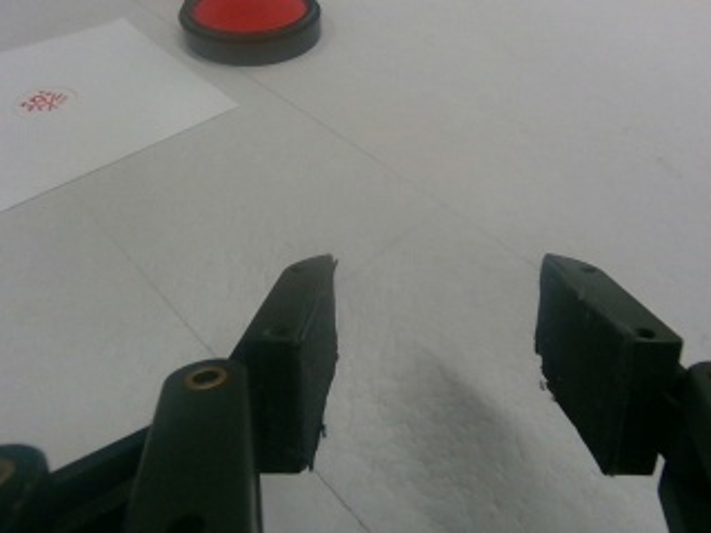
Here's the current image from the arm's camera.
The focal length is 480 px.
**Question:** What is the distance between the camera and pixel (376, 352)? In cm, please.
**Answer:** 13.6 centimeters

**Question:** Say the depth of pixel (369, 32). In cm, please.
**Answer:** 25.4 centimeters

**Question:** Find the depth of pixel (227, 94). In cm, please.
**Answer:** 21.8 centimeters

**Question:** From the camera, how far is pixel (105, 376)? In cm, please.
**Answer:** 13.3 centimeters

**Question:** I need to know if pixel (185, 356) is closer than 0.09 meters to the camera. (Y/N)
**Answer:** N

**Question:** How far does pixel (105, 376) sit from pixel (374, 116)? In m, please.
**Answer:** 0.140 meters

